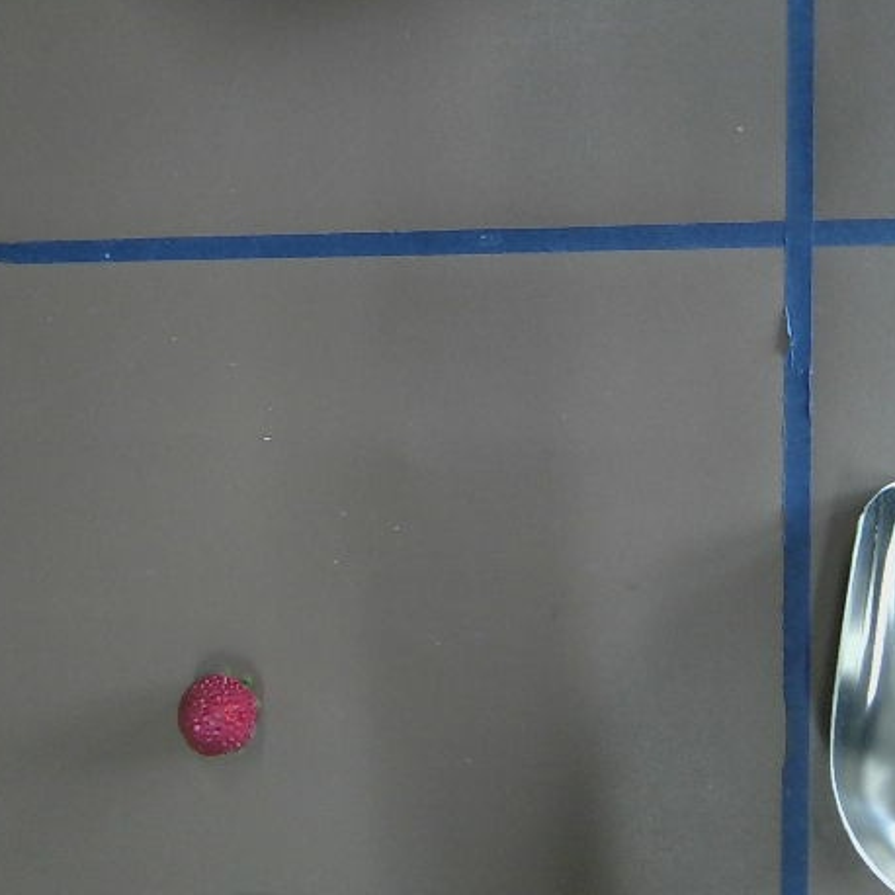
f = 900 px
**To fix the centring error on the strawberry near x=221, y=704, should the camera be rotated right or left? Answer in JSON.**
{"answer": "left"}

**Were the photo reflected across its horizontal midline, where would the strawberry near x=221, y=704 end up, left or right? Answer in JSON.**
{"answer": "left"}

